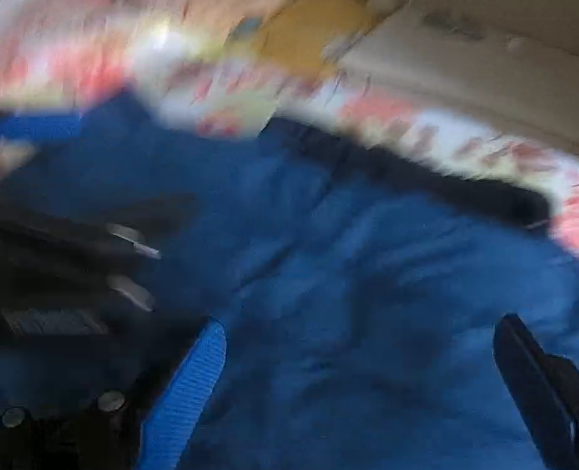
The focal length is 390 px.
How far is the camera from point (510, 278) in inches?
5.53

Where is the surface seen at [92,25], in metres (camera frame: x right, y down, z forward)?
(-0.270, -0.261, 0.407)

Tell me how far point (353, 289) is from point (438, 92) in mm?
576

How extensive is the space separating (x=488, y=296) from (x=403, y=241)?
0.043 m

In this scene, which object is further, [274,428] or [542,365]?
[274,428]

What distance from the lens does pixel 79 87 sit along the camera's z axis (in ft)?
1.202

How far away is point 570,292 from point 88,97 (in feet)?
1.467

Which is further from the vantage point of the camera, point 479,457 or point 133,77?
point 133,77

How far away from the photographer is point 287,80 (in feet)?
1.165

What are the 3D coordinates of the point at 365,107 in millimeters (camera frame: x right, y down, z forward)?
(64, -111, 320)

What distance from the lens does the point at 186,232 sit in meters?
0.186

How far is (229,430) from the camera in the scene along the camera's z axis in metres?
0.133

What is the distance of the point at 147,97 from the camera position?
0.362 meters

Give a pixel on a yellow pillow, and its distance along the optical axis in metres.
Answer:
(311,32), 0.758 metres

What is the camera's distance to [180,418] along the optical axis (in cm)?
8.6

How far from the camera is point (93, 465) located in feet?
0.183

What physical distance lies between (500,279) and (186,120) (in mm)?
287

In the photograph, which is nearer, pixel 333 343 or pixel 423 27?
pixel 333 343
